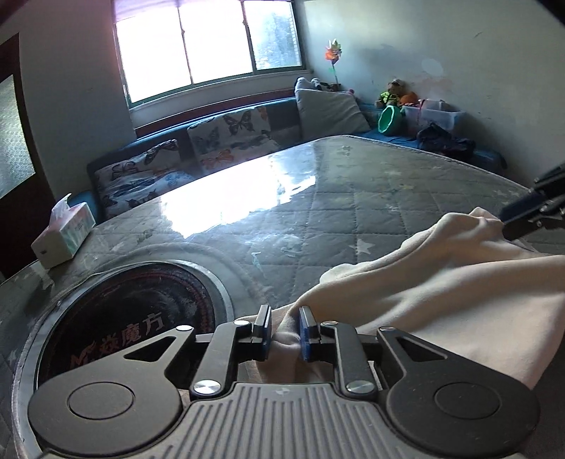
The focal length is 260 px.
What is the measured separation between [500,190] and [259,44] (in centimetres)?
298.8

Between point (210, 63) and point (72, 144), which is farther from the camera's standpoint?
point (210, 63)

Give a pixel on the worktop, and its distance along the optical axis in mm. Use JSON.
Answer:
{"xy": [318, 198], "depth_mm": 347}

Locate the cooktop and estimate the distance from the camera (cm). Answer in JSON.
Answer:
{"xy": [134, 311], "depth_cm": 22.3}

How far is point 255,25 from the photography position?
211.6 centimetres

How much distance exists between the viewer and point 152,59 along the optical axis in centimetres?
181.2

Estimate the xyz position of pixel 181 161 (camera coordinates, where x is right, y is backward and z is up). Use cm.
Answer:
(-68.7, -160.2, 58.5)

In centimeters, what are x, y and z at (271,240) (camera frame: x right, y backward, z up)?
(-1.3, -28.0, 0.8)

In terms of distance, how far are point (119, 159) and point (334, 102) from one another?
171.7 centimetres

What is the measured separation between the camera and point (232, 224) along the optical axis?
1.067 feet

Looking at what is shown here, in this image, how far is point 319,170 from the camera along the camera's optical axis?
0.434 metres

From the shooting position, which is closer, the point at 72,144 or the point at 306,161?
the point at 306,161

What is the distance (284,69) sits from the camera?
250.8 centimetres

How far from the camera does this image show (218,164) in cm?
161.7

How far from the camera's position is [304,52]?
2468mm

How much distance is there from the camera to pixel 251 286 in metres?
0.227

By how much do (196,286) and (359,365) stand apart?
201mm

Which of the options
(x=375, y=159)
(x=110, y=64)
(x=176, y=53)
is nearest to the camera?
(x=375, y=159)

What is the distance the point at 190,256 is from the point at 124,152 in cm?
163.2
